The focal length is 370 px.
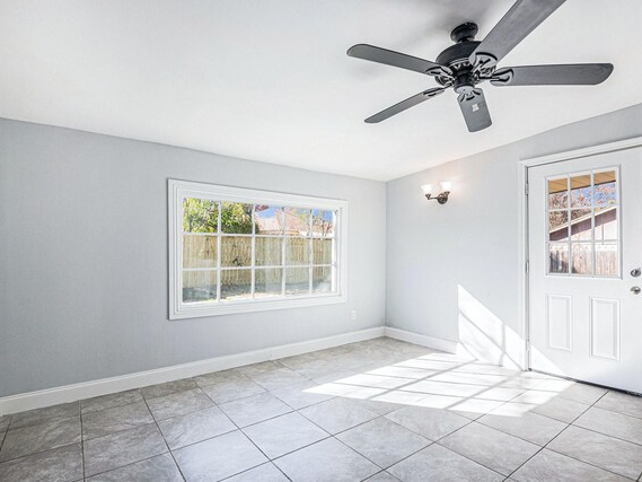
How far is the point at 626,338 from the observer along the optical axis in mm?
3215

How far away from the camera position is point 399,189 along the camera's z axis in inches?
200

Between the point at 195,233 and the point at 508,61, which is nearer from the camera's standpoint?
the point at 508,61

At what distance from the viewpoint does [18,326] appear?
2.78m

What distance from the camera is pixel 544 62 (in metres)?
2.50

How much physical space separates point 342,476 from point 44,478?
5.32 ft

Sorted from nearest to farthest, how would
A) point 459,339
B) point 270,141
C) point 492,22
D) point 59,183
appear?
point 492,22 → point 59,183 → point 270,141 → point 459,339

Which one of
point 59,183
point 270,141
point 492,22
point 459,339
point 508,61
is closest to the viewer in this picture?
point 492,22

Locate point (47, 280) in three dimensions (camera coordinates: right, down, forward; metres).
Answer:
(-2.11, 0.31, 2.88)

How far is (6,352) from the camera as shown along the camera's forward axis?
275 centimetres

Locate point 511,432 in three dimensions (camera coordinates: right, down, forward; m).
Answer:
(1.28, 1.29, 2.53)

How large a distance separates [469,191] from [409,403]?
2485 mm

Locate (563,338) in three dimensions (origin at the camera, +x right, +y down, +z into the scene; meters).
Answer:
(2.32, 0.93, 3.59)

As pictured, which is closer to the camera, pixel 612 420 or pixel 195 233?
pixel 612 420

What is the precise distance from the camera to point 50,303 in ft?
9.47

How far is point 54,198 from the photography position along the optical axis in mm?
2916

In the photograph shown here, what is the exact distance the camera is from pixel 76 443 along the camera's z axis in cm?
238

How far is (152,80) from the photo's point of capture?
242 cm

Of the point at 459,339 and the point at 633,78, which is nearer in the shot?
the point at 633,78

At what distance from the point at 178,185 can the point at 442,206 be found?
3.01 metres

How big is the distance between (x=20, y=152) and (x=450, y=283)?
4.31m

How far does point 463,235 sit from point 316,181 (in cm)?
183

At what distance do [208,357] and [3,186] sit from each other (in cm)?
218
